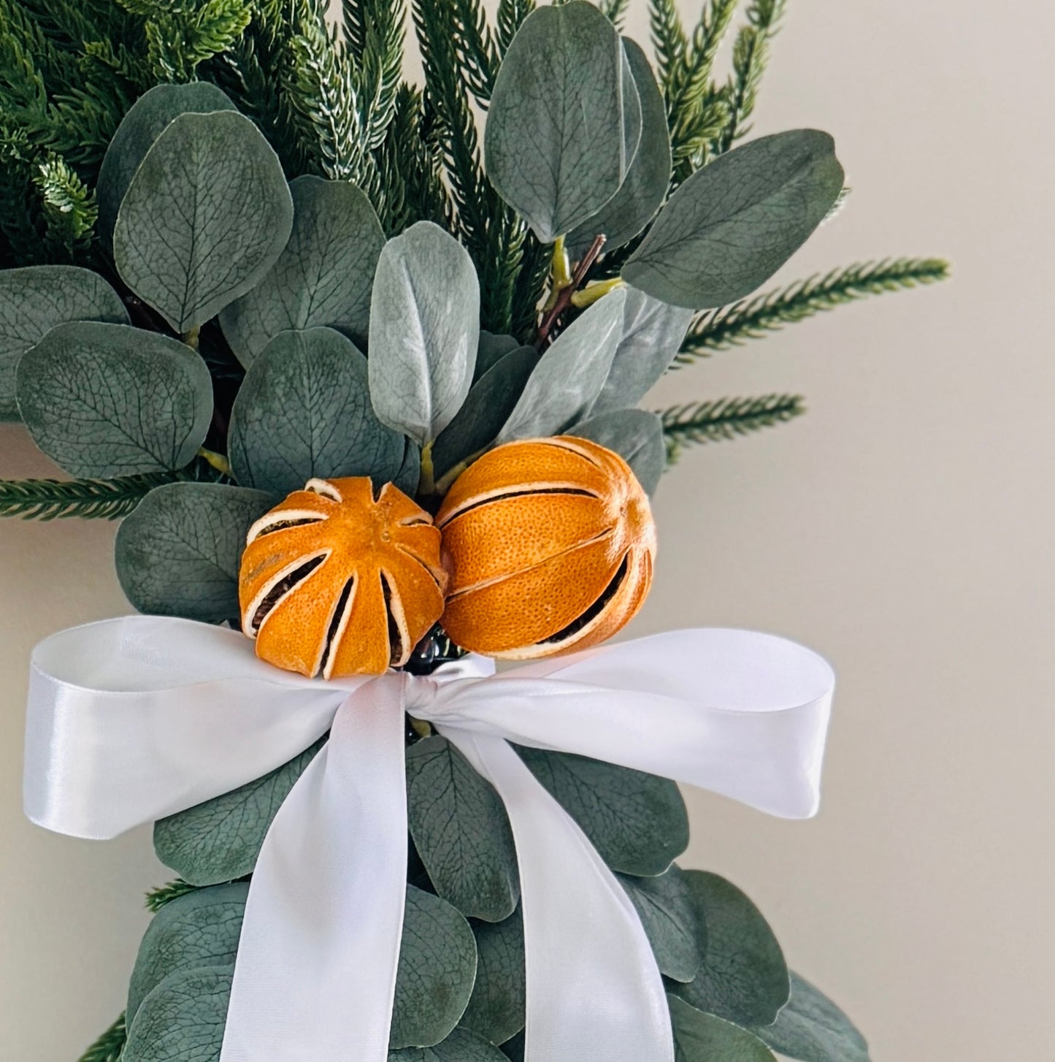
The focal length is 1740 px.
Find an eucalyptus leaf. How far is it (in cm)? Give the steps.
Location: (423, 331)
Opposite edges: (418, 442), (429, 221)
Size in pixels = √((429 - 418)² + (442 - 221)²) = 221 px
Actual size ≈ 5.0 cm
Distance = focal length × actual size / size in pixels = 1740 × 5.0 / 221 = 39.4 cm
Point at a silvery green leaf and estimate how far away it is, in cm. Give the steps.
Location: (738, 221)
Opposite edges: (647, 291), (833, 147)
Size in pixels = √((833 - 647)² + (291 - 147)²) = 235 px
Actual size ≈ 5.7 cm
Distance = focal length × actual size / size in pixels = 1740 × 5.7 / 235 = 42.2 cm
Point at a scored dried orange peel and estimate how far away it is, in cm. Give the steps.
Location: (545, 548)
Opposite edges: (470, 648), (615, 455)
Size in pixels = √((615 - 470)² + (648 - 455)²) = 241 px
Actual size ≈ 5.6 cm
Distance = focal length × actual size / size in pixels = 1740 × 5.6 / 241 = 40.4 cm
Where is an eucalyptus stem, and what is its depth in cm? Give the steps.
Location: (569, 290)
Opposite edges: (536, 345), (603, 234)
Size in pixels = √((603 - 536)² + (345 - 234)²) = 130 px
Actual size ≈ 3.3 cm
Distance = focal length × actual size / size in pixels = 1740 × 3.3 / 130 = 44.2 cm
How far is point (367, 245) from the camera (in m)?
0.409
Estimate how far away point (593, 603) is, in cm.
40.4
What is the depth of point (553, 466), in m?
0.400
